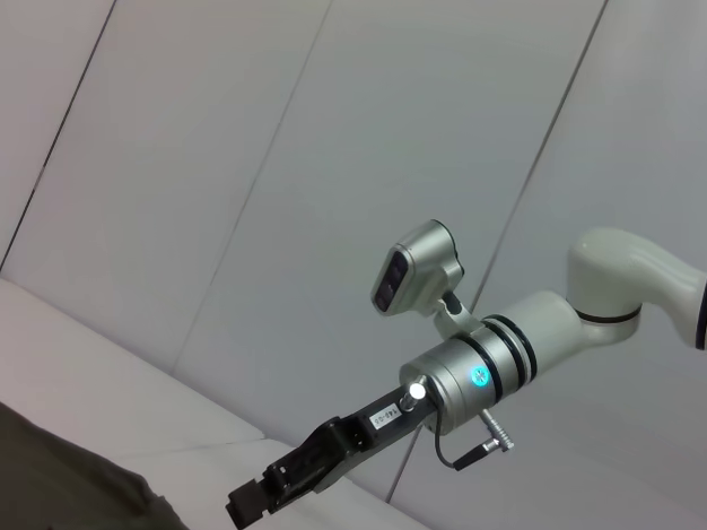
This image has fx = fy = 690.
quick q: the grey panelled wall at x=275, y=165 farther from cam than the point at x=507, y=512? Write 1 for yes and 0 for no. 1
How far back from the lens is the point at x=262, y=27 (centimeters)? 103.2 centimeters
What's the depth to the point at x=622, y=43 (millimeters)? 839 millimeters
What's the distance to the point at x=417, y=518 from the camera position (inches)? 33.1 inches
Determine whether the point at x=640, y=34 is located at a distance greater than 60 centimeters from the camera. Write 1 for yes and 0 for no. 1
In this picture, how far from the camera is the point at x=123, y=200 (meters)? 1.081 meters
